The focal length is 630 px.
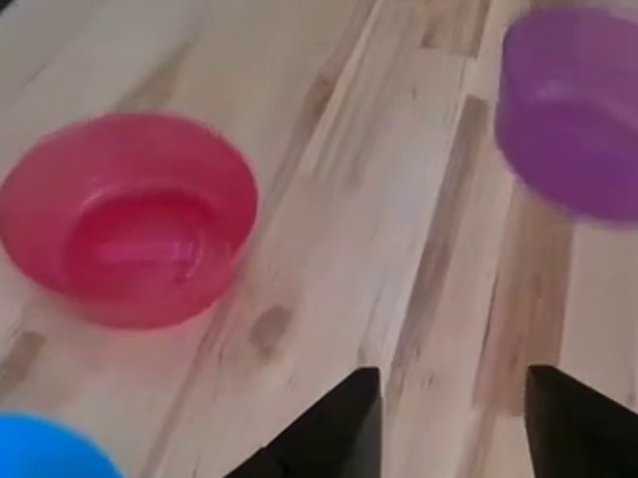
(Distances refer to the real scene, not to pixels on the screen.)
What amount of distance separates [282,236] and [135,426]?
0.420 feet

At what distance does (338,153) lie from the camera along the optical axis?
404mm

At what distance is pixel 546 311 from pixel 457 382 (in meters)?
0.072

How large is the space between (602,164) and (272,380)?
186mm

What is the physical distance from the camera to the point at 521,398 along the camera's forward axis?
1.015 ft

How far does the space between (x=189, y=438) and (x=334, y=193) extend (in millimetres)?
165

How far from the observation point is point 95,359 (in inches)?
12.36

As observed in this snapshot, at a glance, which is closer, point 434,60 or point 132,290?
point 132,290

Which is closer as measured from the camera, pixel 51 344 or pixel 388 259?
pixel 51 344

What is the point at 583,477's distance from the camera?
7.5 centimetres

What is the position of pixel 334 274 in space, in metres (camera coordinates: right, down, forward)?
(0.010, 0.020, 0.349)

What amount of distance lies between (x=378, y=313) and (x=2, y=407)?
0.597ft

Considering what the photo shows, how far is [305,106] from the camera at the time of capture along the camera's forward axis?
16.81 inches

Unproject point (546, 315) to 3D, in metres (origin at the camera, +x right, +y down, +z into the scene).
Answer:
(0.129, 0.043, 0.340)

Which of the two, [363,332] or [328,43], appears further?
[328,43]

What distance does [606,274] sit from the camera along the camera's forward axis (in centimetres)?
35.8

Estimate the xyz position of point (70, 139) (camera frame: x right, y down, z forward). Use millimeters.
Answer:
(-123, -49, 340)

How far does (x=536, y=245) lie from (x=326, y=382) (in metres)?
0.156

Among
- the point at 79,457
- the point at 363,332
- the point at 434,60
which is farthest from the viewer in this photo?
the point at 434,60

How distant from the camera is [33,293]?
0.334 metres

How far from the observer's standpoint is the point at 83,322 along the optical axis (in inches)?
12.78

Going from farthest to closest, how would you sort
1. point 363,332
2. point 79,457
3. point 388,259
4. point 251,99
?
point 251,99 > point 388,259 > point 363,332 > point 79,457

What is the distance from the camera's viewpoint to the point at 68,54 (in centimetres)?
44.1
